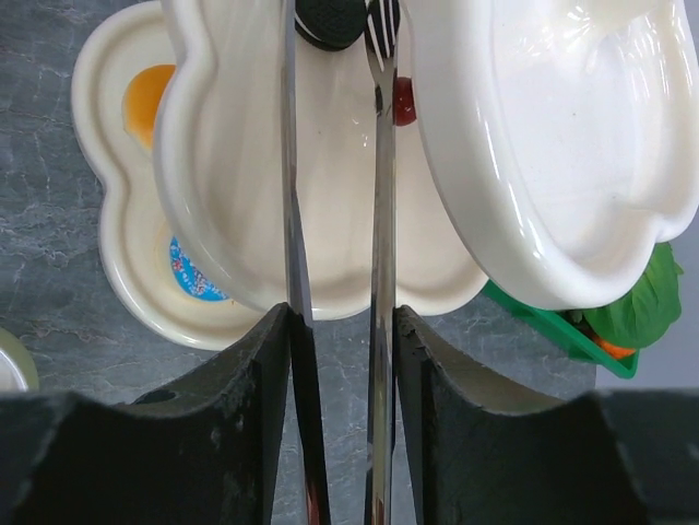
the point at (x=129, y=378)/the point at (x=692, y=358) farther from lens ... point at (x=692, y=358)
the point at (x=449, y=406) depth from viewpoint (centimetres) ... 7.0
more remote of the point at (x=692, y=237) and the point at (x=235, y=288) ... point at (x=692, y=237)
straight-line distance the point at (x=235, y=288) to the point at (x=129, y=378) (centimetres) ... 15.7
